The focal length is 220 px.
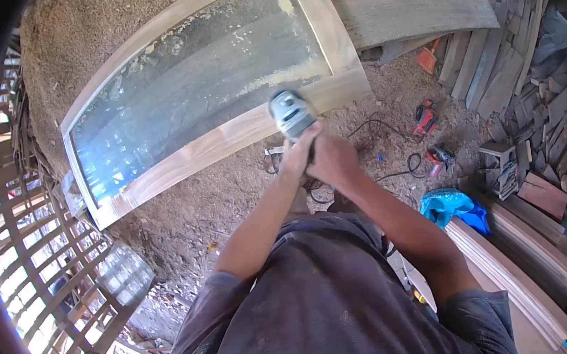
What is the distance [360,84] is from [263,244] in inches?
16.71

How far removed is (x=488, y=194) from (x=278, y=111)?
1.95 metres

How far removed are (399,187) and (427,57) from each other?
3.070 feet

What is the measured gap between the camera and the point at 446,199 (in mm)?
1166

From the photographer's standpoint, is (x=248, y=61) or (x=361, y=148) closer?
(x=248, y=61)

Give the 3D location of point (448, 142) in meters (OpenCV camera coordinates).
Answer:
(1.220, -0.263, 1.287)

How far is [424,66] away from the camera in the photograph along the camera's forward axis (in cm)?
106.7

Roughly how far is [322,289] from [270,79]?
46.5 centimetres

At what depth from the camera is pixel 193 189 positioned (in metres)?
1.40

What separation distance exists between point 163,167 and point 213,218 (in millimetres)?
930

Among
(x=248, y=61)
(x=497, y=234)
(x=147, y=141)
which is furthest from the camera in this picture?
(x=497, y=234)

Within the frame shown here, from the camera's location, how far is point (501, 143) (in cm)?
120.4

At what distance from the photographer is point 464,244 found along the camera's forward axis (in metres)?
1.17

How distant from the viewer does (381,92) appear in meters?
1.20

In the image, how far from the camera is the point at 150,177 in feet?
1.92

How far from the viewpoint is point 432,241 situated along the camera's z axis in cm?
28.2

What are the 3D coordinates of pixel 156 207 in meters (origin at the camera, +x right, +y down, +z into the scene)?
(-0.913, 0.210, 1.361)

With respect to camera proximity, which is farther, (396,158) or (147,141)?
(396,158)

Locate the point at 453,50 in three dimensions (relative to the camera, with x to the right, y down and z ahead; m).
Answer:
(1.118, -0.878, 0.965)

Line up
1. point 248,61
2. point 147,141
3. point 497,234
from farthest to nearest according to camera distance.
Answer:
point 497,234 → point 147,141 → point 248,61

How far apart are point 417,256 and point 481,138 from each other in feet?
5.80

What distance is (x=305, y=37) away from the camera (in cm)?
46.6

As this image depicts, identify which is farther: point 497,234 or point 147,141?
point 497,234
